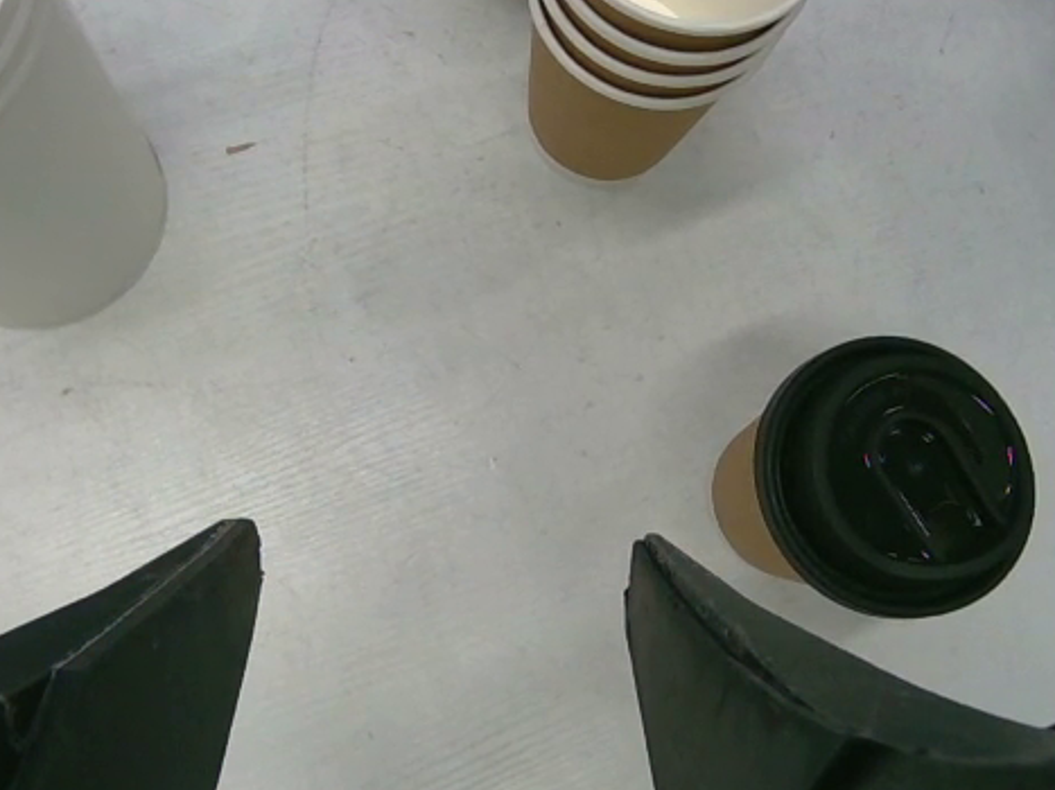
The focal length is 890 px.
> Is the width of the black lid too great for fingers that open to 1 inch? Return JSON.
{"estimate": true}
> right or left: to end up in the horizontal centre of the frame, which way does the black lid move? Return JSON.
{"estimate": "left"}
